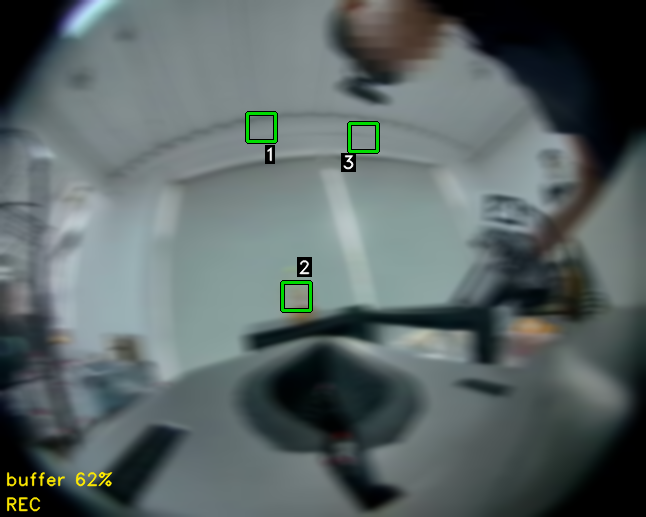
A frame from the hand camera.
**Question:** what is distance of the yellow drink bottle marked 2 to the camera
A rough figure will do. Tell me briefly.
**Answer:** It's about 544 millimeters away.

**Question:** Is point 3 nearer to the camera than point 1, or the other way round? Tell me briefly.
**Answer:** Point 1 is closer.

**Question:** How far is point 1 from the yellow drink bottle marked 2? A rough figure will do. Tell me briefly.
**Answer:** 1721 millimeters

